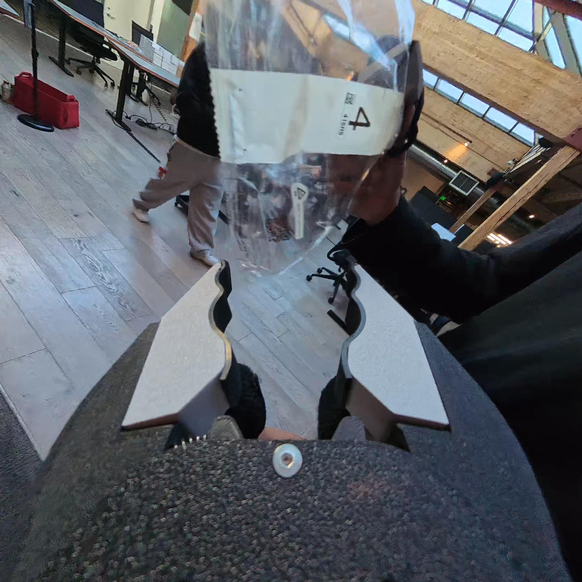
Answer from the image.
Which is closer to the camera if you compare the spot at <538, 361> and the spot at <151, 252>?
the spot at <538, 361>

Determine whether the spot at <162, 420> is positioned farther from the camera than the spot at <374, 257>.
no

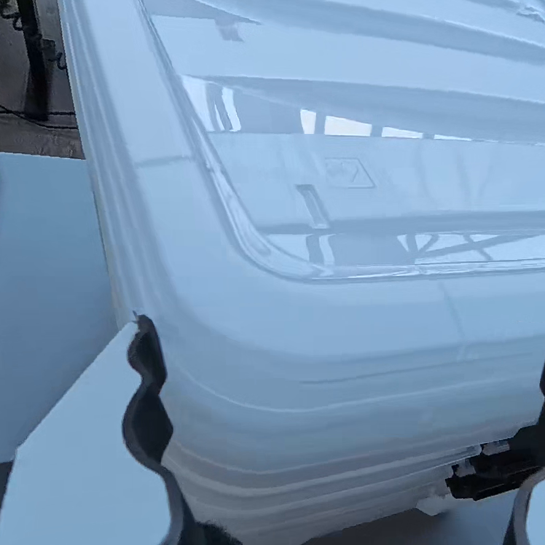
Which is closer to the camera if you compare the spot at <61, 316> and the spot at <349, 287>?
the spot at <349, 287>

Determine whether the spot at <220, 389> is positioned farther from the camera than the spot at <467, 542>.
no

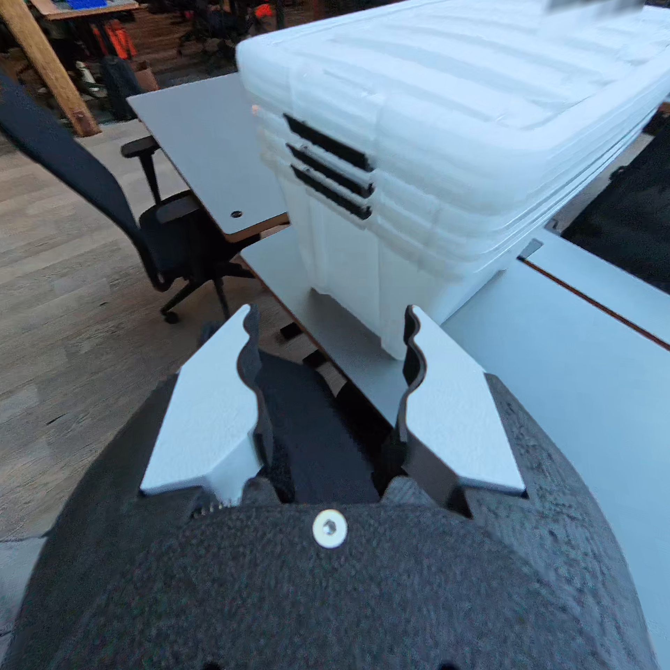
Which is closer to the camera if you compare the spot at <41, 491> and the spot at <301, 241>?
the spot at <301, 241>

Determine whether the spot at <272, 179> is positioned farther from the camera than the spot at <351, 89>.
yes

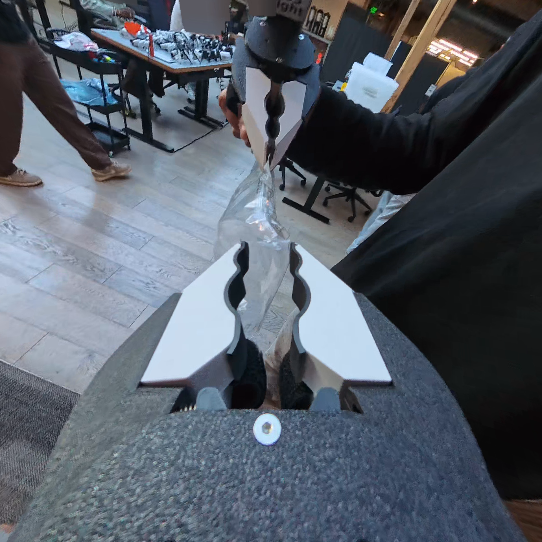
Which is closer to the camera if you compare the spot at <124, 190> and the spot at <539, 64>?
the spot at <539, 64>

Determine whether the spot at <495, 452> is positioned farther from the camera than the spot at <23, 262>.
no

